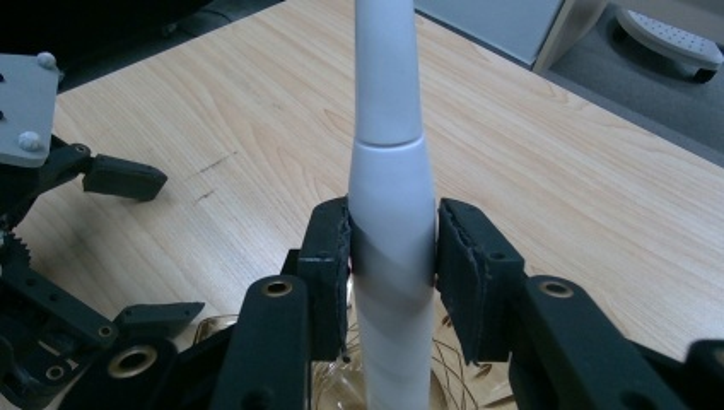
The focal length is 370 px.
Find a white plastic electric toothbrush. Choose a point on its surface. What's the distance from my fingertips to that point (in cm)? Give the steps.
Where the fingertips would meet: pixel (390, 226), depth ~ 11.2 cm
White plastic electric toothbrush: pixel (390, 175), depth ~ 7.9 cm
Ahead = object depth - fingertip depth = 7.9 - 11.2 = -3.3 cm
Right of the fingertips ~ -0.3 cm
Down from the fingertips ~ -1.3 cm
Distance = sqrt(ahead**2 + right**2 + down**2) = sqrt((-3.3)**2 + (-0.3)**2 + (-1.3)**2) = 3.6 cm
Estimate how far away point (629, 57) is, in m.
1.40
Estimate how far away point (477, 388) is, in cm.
19.0
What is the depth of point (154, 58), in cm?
33.4
